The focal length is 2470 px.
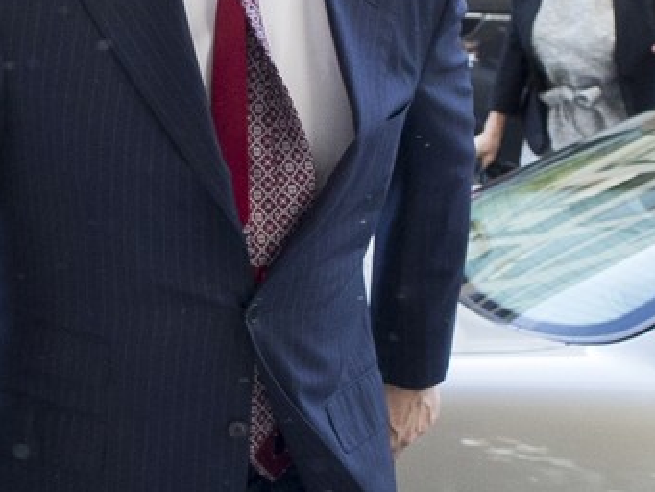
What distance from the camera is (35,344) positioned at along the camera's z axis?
110 inches

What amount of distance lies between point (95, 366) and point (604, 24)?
371 centimetres

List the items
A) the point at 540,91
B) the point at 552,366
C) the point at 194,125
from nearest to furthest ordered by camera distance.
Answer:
the point at 194,125, the point at 552,366, the point at 540,91

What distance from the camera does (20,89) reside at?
107 inches

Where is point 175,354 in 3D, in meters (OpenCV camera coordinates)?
(-0.17, 0.12, 2.77)

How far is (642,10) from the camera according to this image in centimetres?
627

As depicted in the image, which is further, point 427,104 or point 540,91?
point 540,91

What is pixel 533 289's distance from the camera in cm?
441

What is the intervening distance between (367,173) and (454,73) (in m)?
0.27

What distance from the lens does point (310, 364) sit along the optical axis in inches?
112

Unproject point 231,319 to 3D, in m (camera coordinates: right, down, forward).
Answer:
(-0.11, 0.08, 2.78)

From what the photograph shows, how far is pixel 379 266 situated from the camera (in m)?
3.19

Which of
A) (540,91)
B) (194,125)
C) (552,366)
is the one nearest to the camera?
(194,125)

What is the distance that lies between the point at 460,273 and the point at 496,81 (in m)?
3.42

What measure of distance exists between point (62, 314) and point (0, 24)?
1.10 ft

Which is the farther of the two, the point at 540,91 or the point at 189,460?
the point at 540,91

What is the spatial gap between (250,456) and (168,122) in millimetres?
414

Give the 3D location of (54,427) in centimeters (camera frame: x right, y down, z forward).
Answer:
(-31, 21, 282)

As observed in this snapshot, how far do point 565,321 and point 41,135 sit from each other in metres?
1.64

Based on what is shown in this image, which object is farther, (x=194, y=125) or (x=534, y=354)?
(x=534, y=354)

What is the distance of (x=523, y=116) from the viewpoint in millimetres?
6528

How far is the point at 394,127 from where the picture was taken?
292cm

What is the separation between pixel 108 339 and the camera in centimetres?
277
